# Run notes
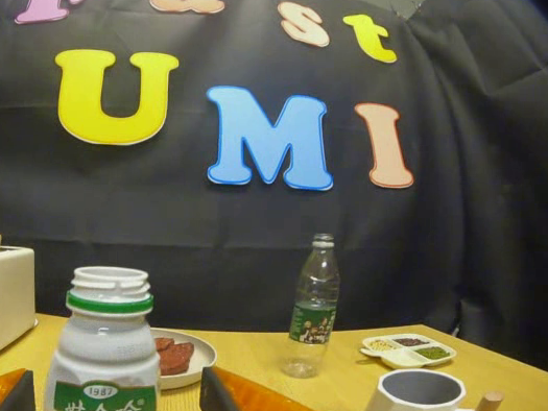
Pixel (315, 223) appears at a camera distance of 89.7 centimeters.
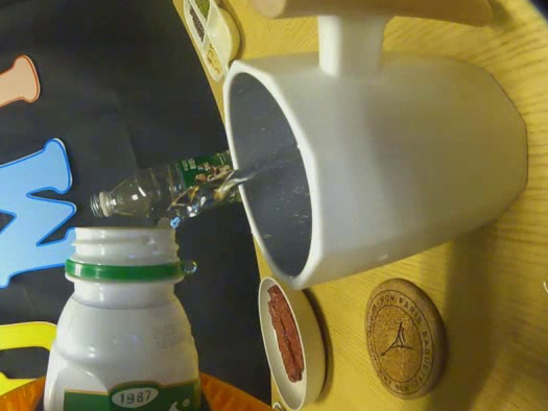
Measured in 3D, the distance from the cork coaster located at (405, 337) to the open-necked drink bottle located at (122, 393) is 15.9 centimeters.
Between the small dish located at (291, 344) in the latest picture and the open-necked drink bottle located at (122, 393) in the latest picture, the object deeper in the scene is the small dish.
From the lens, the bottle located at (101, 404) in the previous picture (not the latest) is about 9.8 centimeters away.
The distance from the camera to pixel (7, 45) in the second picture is 68.3 centimeters.
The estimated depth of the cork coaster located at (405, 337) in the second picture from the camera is 17.6 centimeters.
